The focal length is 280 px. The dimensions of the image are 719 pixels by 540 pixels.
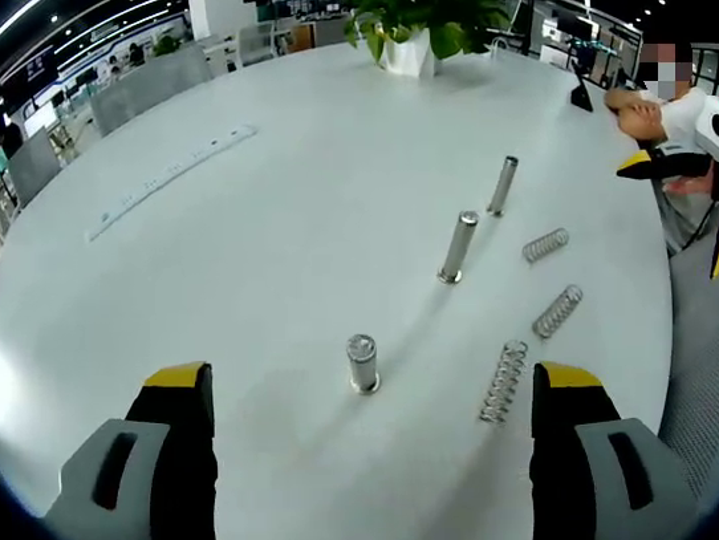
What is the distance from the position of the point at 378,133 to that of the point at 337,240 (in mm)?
197

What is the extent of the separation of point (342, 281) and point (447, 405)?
0.360ft

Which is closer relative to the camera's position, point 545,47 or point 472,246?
point 472,246

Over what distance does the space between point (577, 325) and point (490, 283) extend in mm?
82

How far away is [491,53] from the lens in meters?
0.77

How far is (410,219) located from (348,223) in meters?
0.05

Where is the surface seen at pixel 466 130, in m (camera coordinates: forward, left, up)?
(0.344, -0.153, 0.196)

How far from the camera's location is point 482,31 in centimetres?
41.8

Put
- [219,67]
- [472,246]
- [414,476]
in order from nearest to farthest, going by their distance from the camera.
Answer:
[414,476] < [472,246] < [219,67]

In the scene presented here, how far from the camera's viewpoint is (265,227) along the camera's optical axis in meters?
0.24

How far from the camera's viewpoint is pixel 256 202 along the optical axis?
260 millimetres

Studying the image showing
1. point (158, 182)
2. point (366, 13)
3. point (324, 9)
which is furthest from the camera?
point (324, 9)

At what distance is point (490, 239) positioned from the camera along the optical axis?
0.22 meters

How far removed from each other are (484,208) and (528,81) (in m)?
0.73

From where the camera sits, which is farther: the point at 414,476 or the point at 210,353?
the point at 210,353

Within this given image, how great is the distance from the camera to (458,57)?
0.73 m

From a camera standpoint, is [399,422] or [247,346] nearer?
[399,422]

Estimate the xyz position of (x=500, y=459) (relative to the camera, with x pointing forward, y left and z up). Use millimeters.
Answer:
(119, -80, -112)

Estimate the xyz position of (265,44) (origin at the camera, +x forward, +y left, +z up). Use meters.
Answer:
(2.238, 1.070, 2.471)

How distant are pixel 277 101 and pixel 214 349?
1.547 feet

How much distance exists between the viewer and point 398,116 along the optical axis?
1.222 feet

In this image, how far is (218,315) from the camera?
0.609 ft

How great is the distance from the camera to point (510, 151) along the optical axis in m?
0.31
